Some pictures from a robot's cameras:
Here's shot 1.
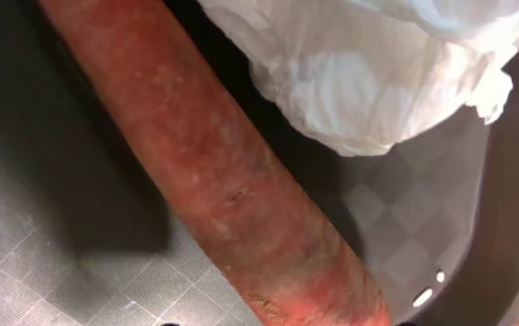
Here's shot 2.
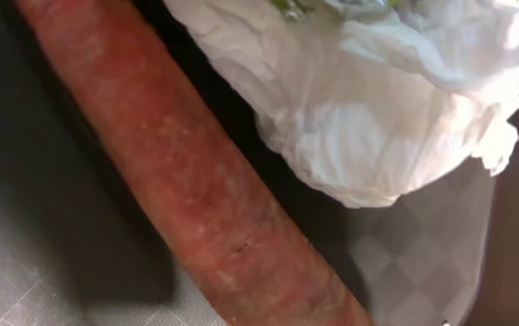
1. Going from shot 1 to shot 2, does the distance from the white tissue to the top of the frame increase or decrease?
increase
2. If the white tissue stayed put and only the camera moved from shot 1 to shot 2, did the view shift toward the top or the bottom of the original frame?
the top
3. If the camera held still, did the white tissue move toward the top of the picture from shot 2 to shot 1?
yes
